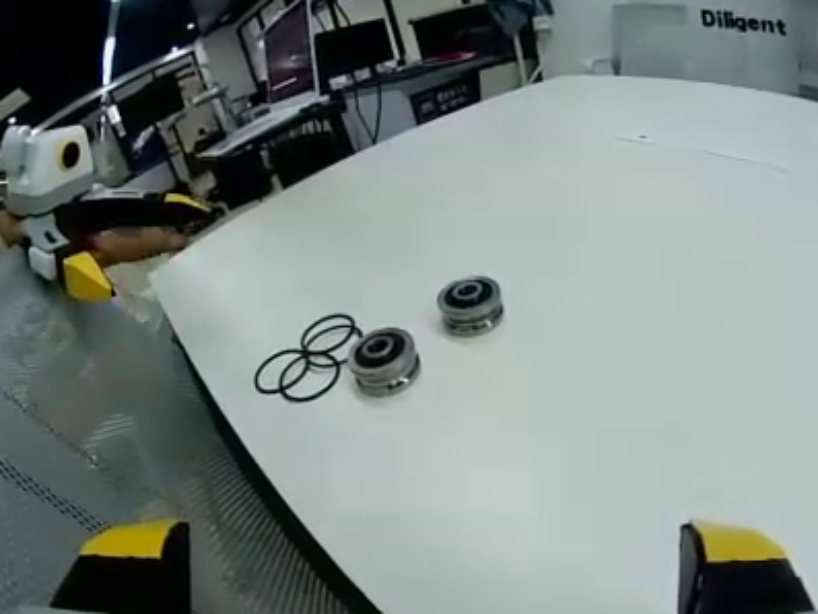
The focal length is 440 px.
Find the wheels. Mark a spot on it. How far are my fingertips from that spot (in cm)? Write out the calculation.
Where the fingertips would meet: at (432, 523), depth ≈ 12.5 cm
Wheels: at (384, 359), depth ≈ 25.0 cm
Ahead = object depth − fingertip depth = 25.0 − 12.5 = 12.5 cm
Right of the fingertips ≈ -2.4 cm
Down from the fingertips ≈ -4.2 cm
Total distance = √(ahead² + right² + down²) = √(12.5² + (-2.4)² + (-4.2)²) = 13.4 cm
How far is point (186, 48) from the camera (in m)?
4.282
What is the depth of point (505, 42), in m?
2.285
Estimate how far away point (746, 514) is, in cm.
13.3
